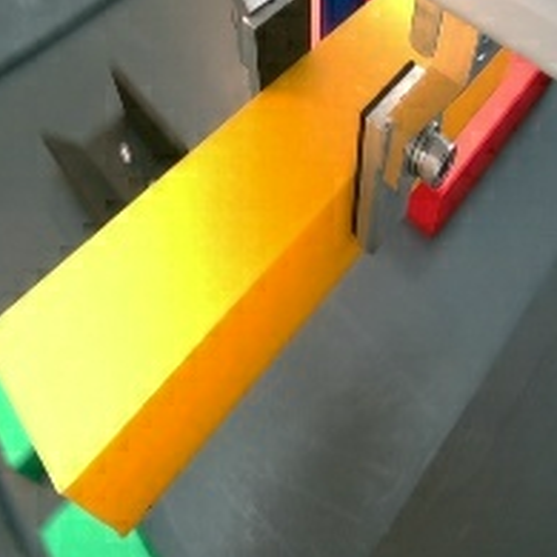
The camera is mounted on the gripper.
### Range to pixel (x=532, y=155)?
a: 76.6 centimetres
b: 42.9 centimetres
b

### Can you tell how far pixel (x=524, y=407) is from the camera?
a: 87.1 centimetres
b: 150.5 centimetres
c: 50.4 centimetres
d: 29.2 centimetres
d

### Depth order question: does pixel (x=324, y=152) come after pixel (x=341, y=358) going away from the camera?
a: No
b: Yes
a

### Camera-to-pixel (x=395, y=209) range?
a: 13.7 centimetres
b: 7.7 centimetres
a

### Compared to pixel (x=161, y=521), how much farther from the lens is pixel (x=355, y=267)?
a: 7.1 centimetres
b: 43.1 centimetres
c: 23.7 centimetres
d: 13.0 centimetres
a

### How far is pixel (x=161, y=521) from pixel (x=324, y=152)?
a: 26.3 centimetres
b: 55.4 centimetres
a

